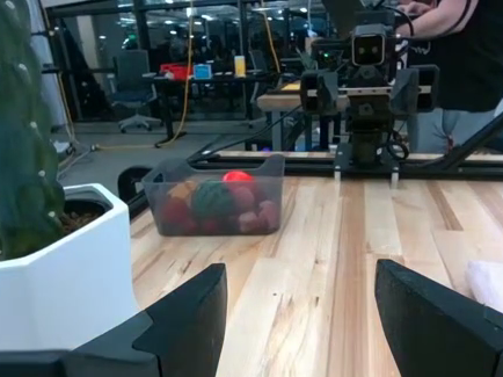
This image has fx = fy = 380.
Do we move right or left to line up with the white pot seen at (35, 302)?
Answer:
Left.
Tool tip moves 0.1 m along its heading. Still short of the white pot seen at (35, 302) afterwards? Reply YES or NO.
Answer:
NO.
